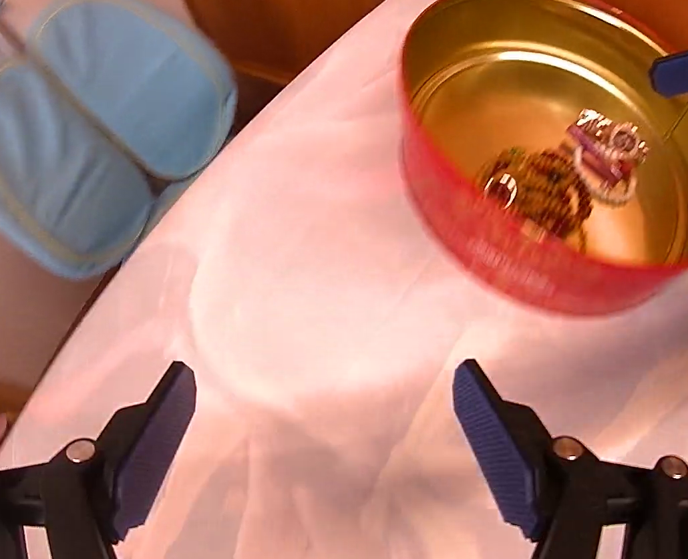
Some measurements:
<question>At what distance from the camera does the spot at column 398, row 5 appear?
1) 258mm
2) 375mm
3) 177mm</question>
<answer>2</answer>
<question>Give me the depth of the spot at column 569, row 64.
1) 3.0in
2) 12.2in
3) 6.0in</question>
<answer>2</answer>
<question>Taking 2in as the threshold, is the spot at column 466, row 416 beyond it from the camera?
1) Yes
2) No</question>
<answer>1</answer>
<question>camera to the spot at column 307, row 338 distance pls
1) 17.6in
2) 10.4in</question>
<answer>2</answer>
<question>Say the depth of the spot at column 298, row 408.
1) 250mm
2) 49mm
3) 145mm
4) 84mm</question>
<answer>1</answer>
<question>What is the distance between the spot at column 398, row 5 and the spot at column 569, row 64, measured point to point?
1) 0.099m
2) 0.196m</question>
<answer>2</answer>
